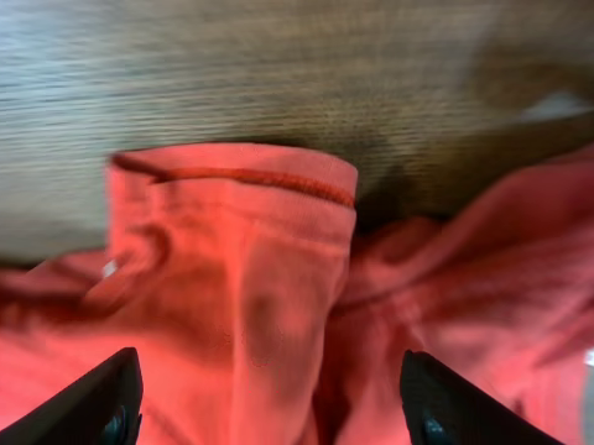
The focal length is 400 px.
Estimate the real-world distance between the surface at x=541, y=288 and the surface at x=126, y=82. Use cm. 16.3 cm
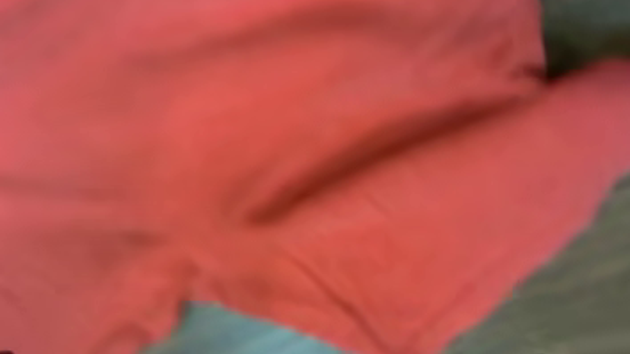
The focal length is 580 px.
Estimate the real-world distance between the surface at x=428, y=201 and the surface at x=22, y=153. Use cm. 17.9 cm
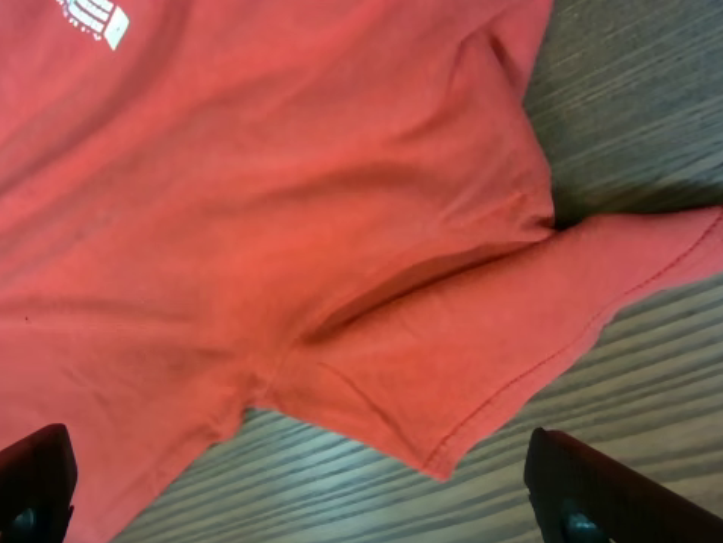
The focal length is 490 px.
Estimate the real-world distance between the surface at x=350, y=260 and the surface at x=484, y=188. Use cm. 6.6 cm
